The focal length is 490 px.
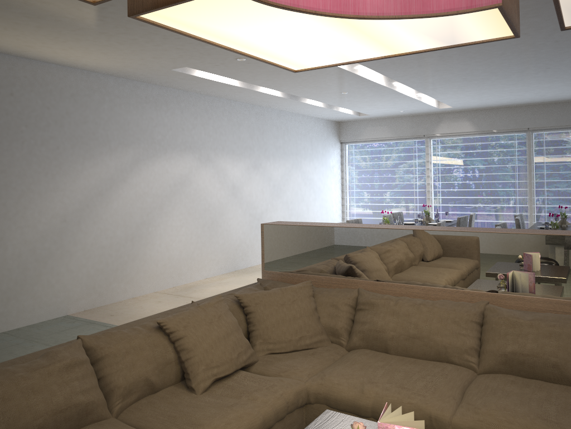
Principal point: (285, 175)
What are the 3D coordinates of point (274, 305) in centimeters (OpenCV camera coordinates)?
(-6, 70, 269)

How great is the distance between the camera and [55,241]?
191 inches

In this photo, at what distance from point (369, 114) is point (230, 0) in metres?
7.66

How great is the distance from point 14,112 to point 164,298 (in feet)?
8.17

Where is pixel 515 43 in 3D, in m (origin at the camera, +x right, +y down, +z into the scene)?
(2.09, -1.19, 4.47)

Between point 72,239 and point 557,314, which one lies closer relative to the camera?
point 557,314

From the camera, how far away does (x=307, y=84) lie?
6179 mm

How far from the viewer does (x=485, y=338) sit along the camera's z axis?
2342 millimetres

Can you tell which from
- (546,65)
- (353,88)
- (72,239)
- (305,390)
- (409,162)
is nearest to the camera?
(305,390)

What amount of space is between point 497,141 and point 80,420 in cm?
843

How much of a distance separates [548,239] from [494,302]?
0.43m

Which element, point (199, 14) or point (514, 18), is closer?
point (199, 14)

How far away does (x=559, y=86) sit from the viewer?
6.68m

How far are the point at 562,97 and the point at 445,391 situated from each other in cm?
692

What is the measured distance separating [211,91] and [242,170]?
140cm

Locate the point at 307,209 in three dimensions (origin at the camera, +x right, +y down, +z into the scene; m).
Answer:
(0.40, 0.63, 9.06)

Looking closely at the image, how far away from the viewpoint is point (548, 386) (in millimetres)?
2109

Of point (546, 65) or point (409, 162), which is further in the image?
point (409, 162)

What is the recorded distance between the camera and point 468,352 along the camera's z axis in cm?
234

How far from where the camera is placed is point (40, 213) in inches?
186

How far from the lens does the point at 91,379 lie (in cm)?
191

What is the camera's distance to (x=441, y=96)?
7.27m

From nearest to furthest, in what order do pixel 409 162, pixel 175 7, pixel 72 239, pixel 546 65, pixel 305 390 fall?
pixel 175 7 < pixel 305 390 < pixel 72 239 < pixel 546 65 < pixel 409 162
